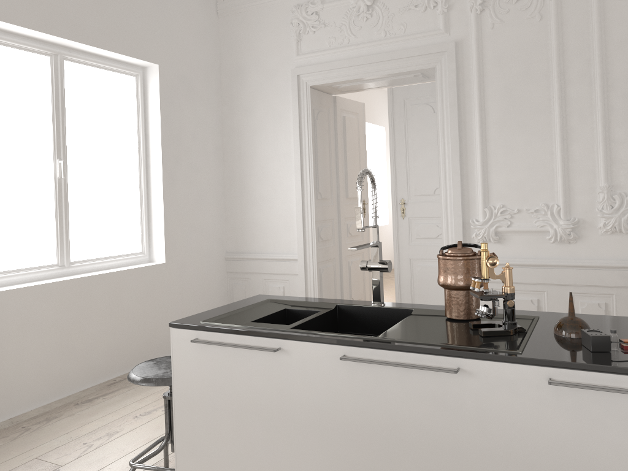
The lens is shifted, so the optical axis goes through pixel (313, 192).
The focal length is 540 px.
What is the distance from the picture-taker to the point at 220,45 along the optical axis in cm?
563

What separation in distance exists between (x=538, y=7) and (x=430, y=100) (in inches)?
50.9

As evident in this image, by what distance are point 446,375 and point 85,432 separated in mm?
2570

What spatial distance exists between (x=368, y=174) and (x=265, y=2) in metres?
3.65

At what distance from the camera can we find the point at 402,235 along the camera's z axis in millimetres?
5309

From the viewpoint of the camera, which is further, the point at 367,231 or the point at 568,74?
the point at 367,231

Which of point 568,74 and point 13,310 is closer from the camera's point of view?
point 13,310

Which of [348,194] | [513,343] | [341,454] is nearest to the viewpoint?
[513,343]

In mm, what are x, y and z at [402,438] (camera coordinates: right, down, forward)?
(270, 758, 1666)

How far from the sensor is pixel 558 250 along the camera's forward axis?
13.6ft

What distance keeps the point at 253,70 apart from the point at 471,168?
2.38m

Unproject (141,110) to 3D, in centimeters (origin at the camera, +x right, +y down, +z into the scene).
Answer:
(-155, -73, 486)

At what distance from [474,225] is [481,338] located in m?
2.79

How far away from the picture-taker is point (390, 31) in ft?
15.6

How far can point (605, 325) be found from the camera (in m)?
1.81

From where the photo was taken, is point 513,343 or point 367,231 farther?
point 367,231

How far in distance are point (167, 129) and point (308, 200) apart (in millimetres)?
1442

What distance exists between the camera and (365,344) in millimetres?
1721

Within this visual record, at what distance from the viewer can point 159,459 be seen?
2.87 meters

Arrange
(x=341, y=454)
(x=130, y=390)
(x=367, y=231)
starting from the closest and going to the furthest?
1. (x=341, y=454)
2. (x=130, y=390)
3. (x=367, y=231)

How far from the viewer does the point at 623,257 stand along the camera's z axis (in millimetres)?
3934

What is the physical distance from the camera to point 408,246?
5282 mm

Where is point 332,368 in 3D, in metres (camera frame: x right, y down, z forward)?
(0.06, 0.58, 1.77)
